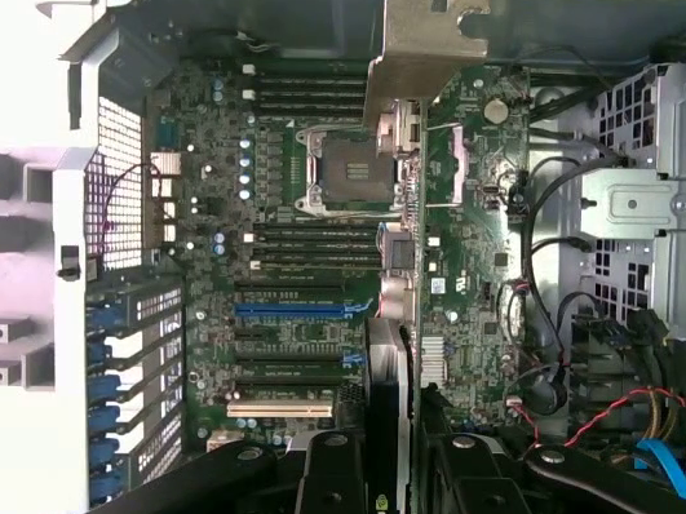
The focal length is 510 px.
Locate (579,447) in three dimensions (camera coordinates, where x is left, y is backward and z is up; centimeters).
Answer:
(-16.6, -34.9, -13.4)

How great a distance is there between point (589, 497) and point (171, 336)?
360 millimetres

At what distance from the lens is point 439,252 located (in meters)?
0.419

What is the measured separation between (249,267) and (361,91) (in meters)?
0.172

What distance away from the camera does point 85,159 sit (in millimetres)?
282

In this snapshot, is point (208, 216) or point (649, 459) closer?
point (649, 459)

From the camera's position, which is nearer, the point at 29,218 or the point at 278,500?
the point at 278,500

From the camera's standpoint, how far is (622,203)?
33.7 centimetres

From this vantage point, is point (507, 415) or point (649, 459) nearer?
point (649, 459)

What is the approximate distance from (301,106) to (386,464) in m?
0.341

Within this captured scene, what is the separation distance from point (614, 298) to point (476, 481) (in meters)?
0.362

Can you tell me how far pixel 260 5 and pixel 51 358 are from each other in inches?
12.83

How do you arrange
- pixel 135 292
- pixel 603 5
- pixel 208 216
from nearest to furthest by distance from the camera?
1. pixel 603 5
2. pixel 135 292
3. pixel 208 216

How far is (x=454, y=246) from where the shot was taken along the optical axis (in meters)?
0.422

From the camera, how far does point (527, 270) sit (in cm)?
41.5

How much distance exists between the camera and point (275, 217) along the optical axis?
0.424 meters

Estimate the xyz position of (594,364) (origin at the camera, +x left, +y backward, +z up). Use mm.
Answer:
(-180, -355, -77)

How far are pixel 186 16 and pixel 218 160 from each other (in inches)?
4.73

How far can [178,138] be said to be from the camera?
1.377ft

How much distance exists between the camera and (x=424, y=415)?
13.3 cm

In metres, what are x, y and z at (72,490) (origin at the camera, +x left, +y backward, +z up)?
(0.148, -0.285, -0.128)

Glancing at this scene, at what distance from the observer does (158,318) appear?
14.60 inches

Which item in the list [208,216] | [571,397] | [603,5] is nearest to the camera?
[603,5]
